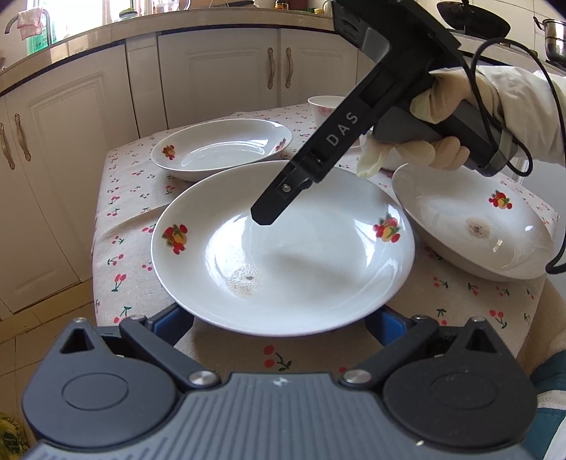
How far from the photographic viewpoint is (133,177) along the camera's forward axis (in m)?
0.311

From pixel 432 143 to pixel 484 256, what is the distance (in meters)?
0.109

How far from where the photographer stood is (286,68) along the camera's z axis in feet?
2.416

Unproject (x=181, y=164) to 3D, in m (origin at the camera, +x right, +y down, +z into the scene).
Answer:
(-0.129, -0.096, 0.316)

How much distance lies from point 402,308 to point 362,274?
0.117ft

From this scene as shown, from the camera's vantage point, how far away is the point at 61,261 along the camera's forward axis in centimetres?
63.9

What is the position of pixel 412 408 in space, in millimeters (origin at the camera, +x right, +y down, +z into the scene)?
(29, 38, 44)

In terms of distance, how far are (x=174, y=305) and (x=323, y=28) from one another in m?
0.927

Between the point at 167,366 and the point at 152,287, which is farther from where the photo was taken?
the point at 152,287

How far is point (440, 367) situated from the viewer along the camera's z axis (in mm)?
54

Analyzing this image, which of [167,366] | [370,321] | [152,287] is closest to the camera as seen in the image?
[167,366]

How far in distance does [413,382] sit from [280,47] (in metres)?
0.898

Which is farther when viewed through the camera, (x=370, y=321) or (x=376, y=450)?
(x=370, y=321)

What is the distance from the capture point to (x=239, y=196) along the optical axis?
0.217 metres

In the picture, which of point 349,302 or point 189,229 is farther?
point 189,229

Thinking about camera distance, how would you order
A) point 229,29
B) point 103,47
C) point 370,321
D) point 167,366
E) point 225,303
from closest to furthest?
point 167,366
point 370,321
point 225,303
point 103,47
point 229,29

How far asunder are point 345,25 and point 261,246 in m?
0.185

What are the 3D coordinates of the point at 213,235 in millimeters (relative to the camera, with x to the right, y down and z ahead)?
(-50, -2, 194)

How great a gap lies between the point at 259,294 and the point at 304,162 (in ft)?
0.265

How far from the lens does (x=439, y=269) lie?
0.581ft

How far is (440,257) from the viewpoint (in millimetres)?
187

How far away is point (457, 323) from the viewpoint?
0.456 feet

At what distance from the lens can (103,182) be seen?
0.312 m
